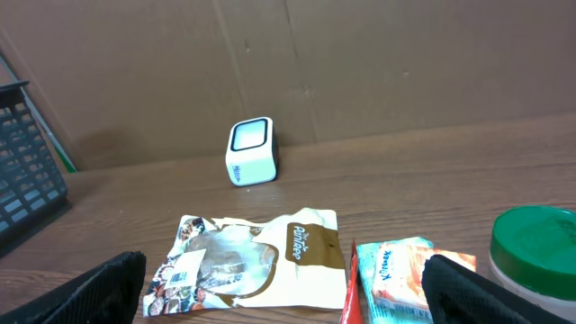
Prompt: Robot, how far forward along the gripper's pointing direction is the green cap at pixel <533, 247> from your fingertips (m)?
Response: 0.081 m.

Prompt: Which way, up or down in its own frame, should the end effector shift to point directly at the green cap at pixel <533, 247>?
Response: Down.

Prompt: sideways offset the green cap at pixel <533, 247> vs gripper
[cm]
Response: Right 16.5 cm.

